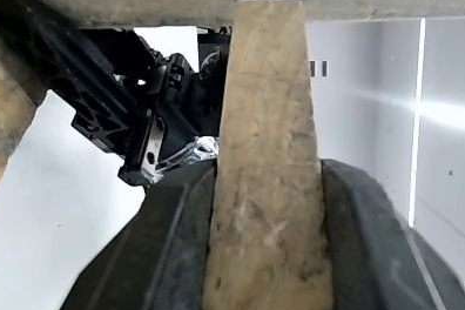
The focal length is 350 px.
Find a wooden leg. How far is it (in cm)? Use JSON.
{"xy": [267, 289], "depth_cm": 7.6}
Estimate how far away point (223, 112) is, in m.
0.099
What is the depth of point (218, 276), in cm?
7.6
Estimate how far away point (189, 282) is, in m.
0.069
